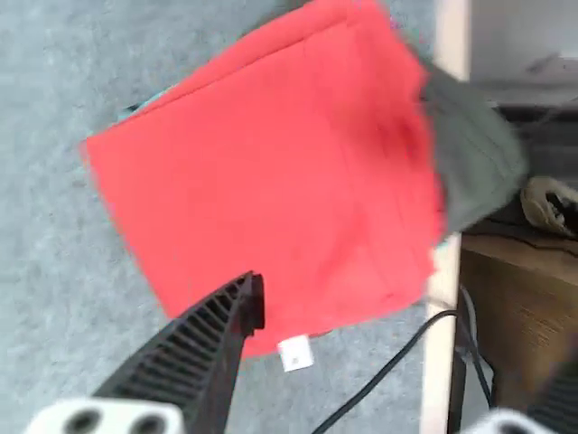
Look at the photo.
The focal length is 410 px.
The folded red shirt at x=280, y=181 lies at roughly 222mm from the camera.
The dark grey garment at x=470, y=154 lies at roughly 223mm from the camera.
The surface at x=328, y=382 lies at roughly 258mm from the camera.
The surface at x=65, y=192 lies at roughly 266mm from the camera.
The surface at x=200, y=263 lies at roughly 236mm from the camera.
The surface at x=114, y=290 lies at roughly 270mm from the camera.
